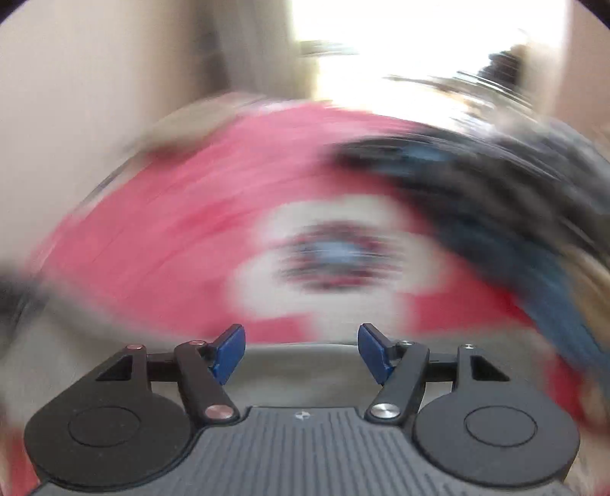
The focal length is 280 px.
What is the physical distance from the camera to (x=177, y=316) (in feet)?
0.937

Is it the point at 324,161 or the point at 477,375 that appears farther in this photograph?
the point at 324,161

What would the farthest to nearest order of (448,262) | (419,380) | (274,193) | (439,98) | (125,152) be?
(439,98), (125,152), (274,193), (448,262), (419,380)

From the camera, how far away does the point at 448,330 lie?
0.255 metres

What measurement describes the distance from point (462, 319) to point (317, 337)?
0.504 feet

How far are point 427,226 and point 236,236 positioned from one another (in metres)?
0.257

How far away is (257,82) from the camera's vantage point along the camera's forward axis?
4.587 feet

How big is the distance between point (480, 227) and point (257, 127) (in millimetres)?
512

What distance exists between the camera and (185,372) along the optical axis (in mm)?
71

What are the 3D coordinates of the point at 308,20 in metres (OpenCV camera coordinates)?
(0.020, -1.632, 1.396)

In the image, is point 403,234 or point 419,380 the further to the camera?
point 403,234

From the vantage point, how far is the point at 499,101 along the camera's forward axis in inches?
51.43

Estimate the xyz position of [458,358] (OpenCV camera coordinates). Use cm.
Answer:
(4.9, 3.1, 7.8)

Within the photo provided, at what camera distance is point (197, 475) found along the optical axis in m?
0.037

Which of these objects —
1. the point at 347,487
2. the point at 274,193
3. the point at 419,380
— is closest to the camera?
the point at 347,487

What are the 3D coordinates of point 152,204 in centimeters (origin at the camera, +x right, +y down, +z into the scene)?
(-26.5, -10.1, 43.5)

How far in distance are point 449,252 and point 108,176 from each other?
71.8 centimetres

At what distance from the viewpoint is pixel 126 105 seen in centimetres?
104.3

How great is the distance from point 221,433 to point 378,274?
0.912ft

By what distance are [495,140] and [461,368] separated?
1.304 feet

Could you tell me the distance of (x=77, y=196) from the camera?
3.267 feet

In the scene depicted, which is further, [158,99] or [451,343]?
[158,99]

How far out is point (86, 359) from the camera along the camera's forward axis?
0.247m
